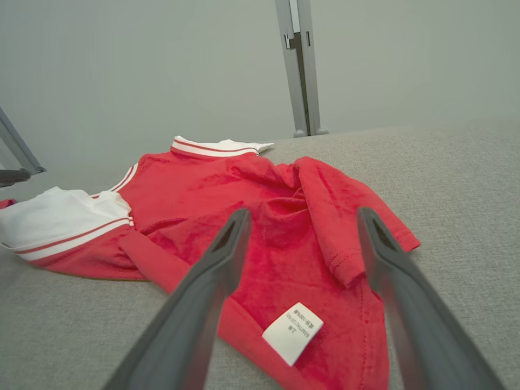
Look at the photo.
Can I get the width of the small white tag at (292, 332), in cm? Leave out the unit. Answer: 3.1
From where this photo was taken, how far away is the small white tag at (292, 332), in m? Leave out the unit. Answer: 0.161
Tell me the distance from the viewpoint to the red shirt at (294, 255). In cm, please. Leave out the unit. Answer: 20.6
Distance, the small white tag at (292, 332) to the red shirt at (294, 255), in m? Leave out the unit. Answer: 0.058
